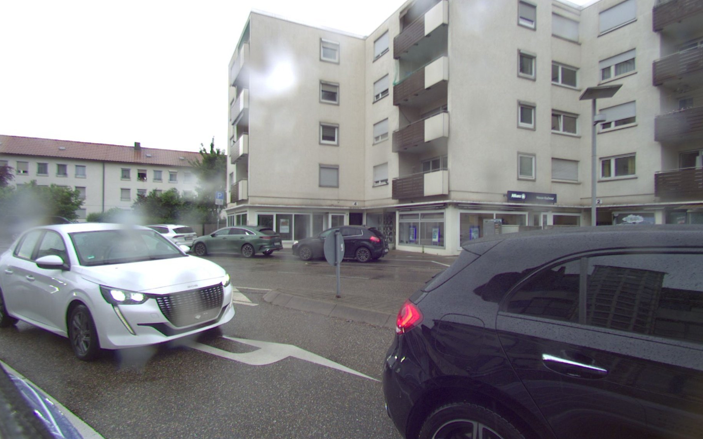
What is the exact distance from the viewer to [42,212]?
103ft

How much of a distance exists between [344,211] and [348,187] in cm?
164

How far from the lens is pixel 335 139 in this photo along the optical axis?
31148 millimetres

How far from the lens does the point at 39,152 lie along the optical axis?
4723 cm

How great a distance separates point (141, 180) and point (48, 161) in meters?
10.2

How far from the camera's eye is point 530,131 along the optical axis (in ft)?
70.0

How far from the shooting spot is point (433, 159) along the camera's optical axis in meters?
22.6

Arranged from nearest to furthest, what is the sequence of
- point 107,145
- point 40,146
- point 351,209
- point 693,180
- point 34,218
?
point 693,180
point 351,209
point 34,218
point 40,146
point 107,145

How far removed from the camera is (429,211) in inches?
798

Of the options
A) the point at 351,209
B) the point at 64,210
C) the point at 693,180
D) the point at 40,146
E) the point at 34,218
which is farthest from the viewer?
the point at 40,146

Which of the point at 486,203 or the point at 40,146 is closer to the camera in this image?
the point at 486,203

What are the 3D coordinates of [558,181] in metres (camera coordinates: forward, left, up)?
(22.48, -12.07, 2.17)

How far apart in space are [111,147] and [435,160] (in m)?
50.0

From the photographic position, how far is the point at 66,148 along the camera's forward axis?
50.2 metres

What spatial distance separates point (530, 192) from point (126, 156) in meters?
51.8

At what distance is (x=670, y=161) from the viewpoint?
64.7 ft

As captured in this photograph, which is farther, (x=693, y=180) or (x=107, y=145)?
(x=107, y=145)

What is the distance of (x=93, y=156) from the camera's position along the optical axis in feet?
164

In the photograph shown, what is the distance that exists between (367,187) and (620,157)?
48.5ft

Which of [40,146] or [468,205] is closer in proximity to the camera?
[468,205]

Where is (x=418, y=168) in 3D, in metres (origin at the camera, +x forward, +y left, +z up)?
(23.69, -4.15, 3.05)

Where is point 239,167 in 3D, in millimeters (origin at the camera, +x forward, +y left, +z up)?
(27907, 8113, 3653)

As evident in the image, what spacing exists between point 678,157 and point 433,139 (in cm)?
1301
